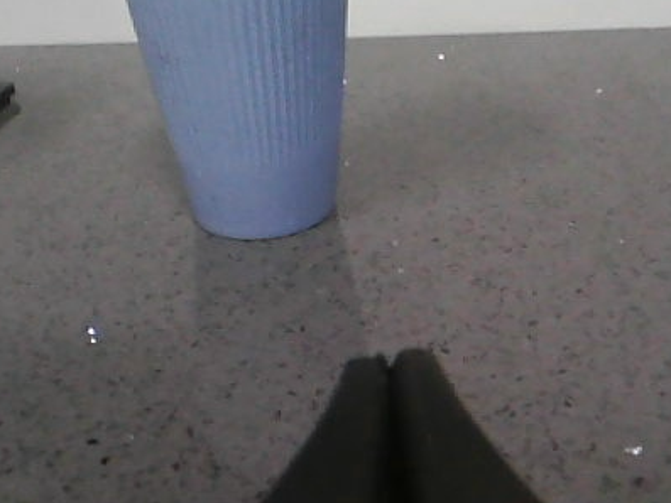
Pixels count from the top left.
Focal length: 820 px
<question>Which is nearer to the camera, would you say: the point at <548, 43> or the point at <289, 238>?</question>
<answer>point at <289, 238></answer>
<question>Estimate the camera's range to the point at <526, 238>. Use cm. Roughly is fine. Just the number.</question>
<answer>30</answer>
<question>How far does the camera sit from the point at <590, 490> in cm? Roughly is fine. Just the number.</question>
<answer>20</answer>
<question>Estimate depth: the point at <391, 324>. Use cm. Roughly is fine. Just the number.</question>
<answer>26</answer>
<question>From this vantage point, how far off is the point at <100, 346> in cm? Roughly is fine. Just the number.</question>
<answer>26</answer>
